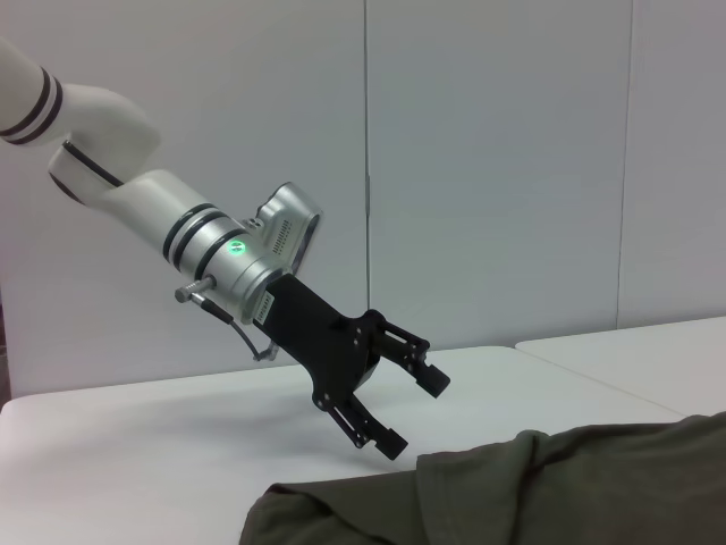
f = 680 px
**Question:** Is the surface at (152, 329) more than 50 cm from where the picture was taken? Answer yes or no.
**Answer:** yes

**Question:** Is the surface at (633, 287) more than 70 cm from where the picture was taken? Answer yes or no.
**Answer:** yes

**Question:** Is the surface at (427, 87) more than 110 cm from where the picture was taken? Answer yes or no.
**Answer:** no

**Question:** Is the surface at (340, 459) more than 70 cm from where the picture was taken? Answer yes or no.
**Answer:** no

